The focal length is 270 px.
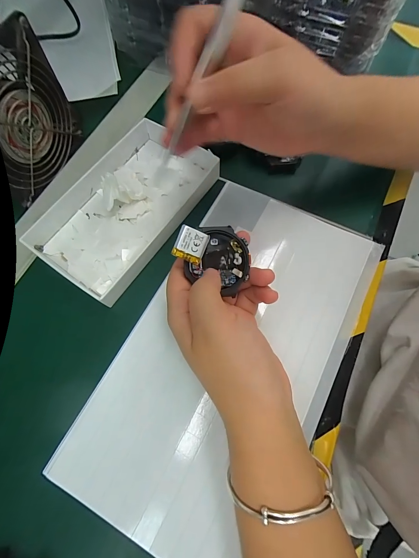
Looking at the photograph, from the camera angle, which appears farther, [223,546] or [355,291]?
[355,291]

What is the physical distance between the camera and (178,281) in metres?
0.196

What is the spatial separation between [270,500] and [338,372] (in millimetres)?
118

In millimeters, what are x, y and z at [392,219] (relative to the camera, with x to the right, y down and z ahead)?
(184, -60, 271)

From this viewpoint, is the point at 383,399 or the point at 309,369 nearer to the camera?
the point at 309,369

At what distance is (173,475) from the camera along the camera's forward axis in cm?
19.9

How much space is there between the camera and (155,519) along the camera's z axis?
190 mm

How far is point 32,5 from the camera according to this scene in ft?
1.316

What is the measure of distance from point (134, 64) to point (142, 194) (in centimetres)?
22.0

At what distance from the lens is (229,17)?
0.162 metres

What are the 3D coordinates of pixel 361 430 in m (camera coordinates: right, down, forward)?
(0.144, 0.143, 0.254)

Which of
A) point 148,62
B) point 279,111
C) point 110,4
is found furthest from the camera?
point 148,62

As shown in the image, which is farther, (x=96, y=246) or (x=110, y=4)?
(x=110, y=4)

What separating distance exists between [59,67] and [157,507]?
0.560 meters

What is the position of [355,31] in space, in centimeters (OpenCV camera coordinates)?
(13.0, -22.1, 24.0)

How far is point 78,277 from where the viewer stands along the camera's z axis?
24.7cm

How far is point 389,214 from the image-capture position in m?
0.273

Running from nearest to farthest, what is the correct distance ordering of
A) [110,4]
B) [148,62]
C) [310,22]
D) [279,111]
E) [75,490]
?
[279,111] < [75,490] < [310,22] < [110,4] < [148,62]

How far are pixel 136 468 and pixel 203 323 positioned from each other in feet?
0.445

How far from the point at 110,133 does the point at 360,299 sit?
31.2cm

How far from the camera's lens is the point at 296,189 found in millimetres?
303

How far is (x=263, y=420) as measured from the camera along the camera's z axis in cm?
14.7

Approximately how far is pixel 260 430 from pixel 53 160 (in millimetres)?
320
